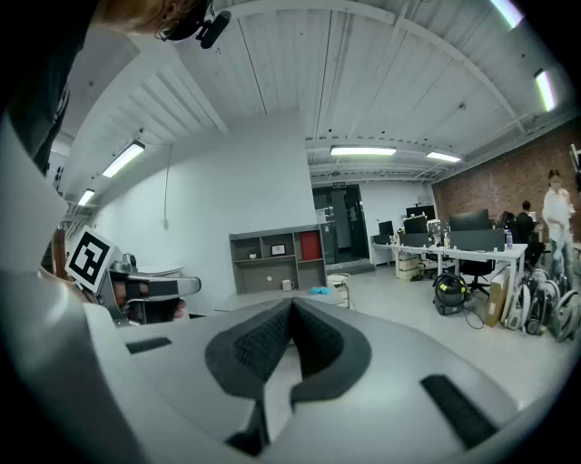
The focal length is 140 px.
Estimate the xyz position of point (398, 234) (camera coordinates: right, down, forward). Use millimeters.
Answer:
(2447, 73, 2698)

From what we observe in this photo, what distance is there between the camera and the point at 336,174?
3018 mm

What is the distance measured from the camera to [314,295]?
109.1 centimetres

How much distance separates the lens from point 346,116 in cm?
169.4

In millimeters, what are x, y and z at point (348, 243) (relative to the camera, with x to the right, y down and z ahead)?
(1953, 433, 4625)

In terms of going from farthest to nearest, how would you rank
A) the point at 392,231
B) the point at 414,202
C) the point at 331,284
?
the point at 414,202, the point at 392,231, the point at 331,284

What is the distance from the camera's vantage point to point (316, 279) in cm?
136.8

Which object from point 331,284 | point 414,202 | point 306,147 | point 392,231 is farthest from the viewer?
point 414,202

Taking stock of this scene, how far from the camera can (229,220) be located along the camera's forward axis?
147.3cm

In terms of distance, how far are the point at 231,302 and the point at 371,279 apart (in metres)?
3.246

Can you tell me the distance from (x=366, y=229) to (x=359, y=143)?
2.634 metres

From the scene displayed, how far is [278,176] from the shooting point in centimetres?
147.0

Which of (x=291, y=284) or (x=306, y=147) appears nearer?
(x=291, y=284)

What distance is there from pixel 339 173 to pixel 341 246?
8.478ft

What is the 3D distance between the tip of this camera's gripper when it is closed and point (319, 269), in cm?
134.2

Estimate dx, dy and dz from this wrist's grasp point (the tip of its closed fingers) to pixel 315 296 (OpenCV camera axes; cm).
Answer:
(19.6, 49.6, 96.3)

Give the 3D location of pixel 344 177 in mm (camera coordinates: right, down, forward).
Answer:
(1582, -1653, 3886)

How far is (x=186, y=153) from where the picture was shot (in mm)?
1579

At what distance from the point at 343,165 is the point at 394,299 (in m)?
3.003

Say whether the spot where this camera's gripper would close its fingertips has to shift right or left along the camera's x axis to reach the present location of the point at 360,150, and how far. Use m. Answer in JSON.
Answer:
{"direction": "right", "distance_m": 1.127}

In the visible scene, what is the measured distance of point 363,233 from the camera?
412.5 cm

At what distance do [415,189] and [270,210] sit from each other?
5.496 meters

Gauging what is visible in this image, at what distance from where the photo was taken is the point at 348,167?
3.074 m

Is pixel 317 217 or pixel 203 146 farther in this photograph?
pixel 317 217

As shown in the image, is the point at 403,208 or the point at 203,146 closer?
the point at 203,146

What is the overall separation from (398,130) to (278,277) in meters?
3.257

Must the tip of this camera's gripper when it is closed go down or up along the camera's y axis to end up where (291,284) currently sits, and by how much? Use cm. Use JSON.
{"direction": "down", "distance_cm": 48.5}
